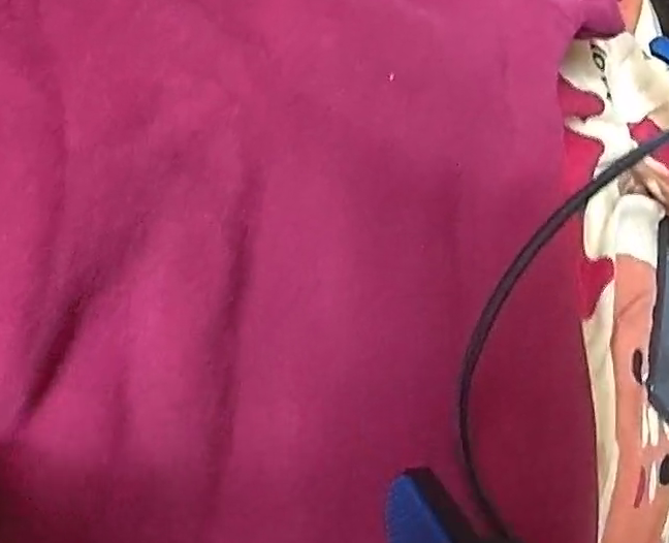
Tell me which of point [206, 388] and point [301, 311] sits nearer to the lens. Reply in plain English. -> The closer one is point [206, 388].
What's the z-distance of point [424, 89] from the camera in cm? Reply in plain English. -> It's 21.6 centimeters away.
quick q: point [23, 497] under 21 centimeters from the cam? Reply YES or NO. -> YES.
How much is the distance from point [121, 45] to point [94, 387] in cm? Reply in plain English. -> The distance is about 8.0 centimeters.
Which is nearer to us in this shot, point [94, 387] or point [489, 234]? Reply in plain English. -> Point [94, 387] is nearer.
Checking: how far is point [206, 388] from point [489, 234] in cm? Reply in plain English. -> Best guess: 12.9 centimeters.
